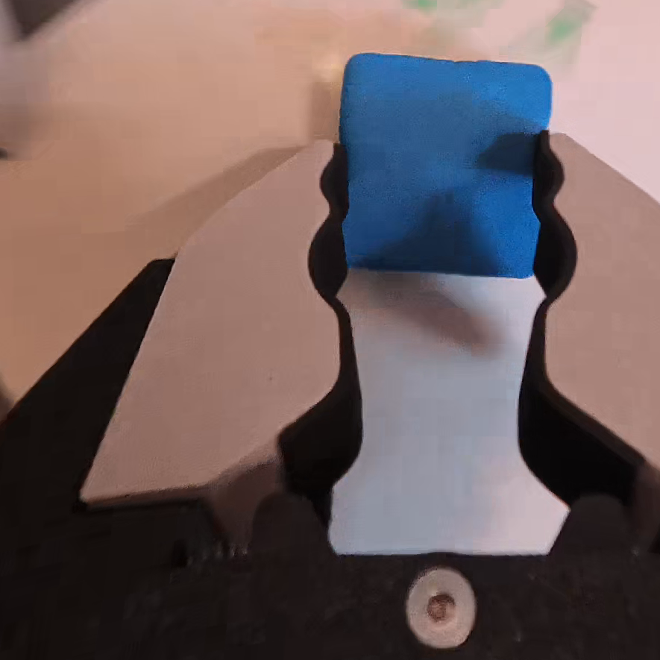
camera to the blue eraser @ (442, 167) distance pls Along the camera's viewing axis, the blue eraser @ (442, 167) is 130 millimetres out.
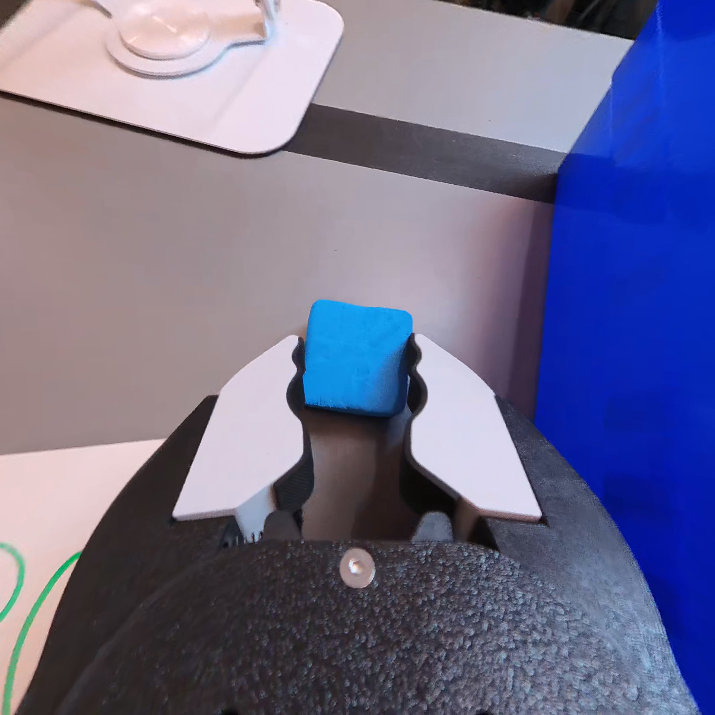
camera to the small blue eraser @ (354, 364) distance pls Along the camera's viewing axis, the small blue eraser @ (354, 364) is 134 millimetres out.
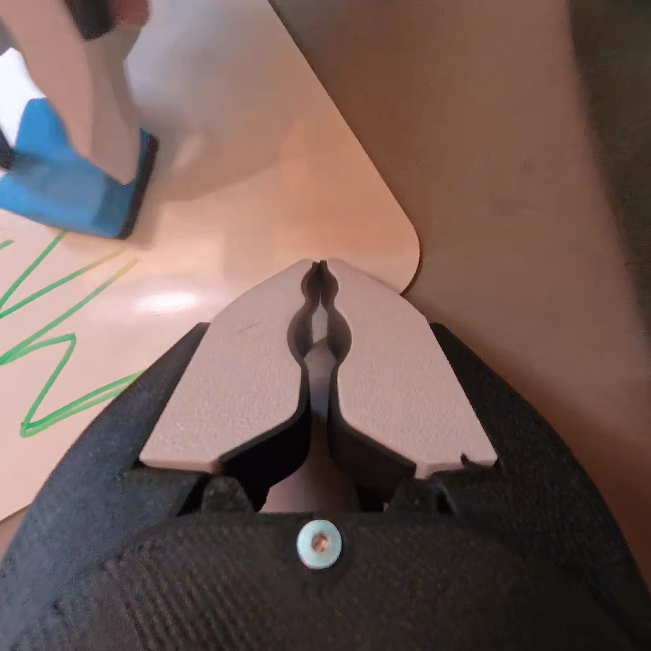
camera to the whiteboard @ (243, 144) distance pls Along the camera's viewing axis, the whiteboard @ (243, 144) is 156 millimetres out.
